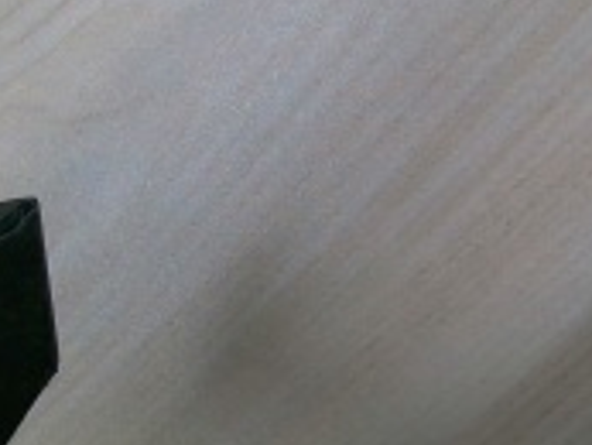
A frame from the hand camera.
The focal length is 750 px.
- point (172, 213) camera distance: 4.9 in
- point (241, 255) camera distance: 4.8 in
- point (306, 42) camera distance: 4.7 in
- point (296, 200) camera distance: 4.7 in
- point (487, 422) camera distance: 4.4 in
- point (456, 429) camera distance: 4.5 in
